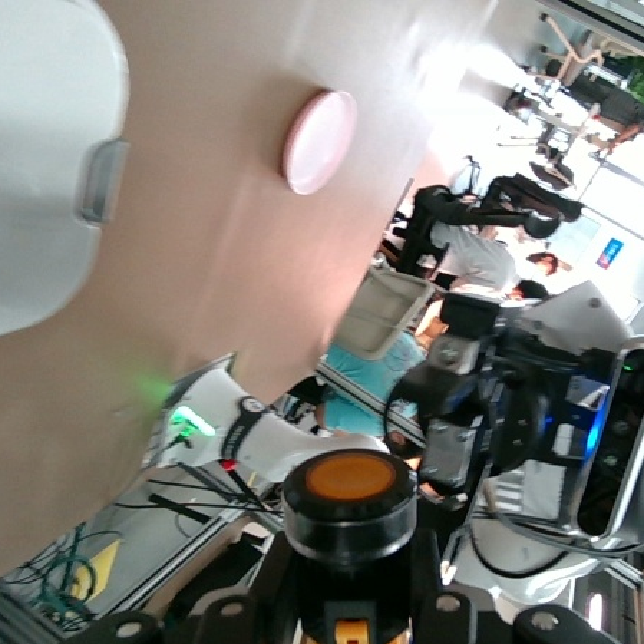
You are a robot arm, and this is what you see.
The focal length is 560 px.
Prompt: How wide is the switch at (343, 531), for grasping purposes?
A. 1.3 inches
B. 2.0 inches
C. 3.0 inches
D. 4.5 inches
Response: A.

Prompt: distance camera the switch at (343, 531)
A. 2.6 inches
B. 1.3 inches
C. 0.6 inches
D. 5.3 inches
Response: D.

